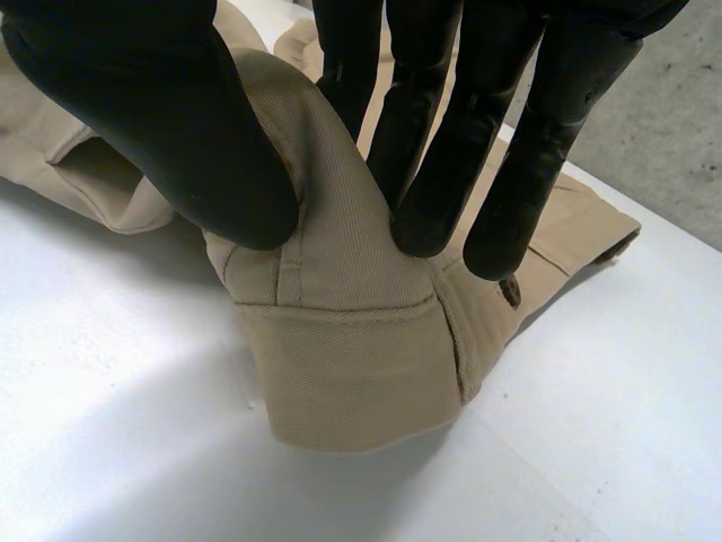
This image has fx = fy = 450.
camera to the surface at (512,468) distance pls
roughly 17.2 centimeters
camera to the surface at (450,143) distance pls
roughly 11.9 centimeters
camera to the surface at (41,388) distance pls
roughly 14.2 centimeters
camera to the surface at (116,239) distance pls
roughly 19.8 centimeters
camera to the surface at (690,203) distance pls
roughly 55.9 centimeters
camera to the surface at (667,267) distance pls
roughly 42.7 centimeters
